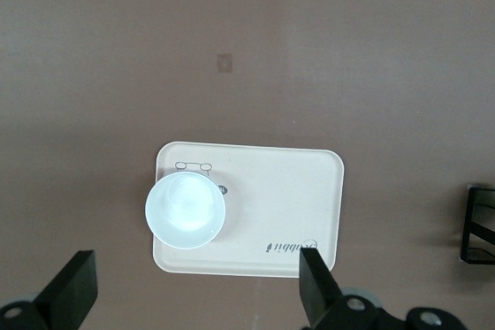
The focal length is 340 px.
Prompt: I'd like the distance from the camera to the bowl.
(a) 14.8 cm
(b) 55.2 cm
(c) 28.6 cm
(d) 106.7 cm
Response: (b)

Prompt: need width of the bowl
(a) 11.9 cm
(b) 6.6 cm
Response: (a)

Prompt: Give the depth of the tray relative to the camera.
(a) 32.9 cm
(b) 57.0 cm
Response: (b)

